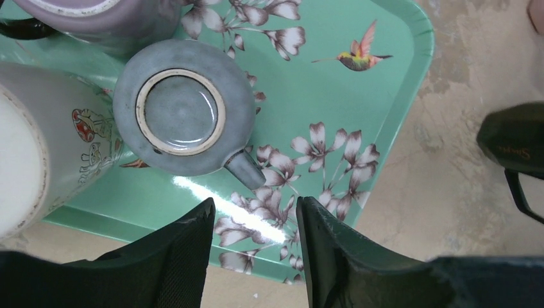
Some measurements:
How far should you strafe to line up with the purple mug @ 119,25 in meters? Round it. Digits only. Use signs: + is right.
-0.08
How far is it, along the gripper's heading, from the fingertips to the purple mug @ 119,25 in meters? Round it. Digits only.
0.08
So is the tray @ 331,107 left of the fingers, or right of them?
right
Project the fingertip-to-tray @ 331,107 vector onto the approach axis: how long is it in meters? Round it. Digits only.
0.14
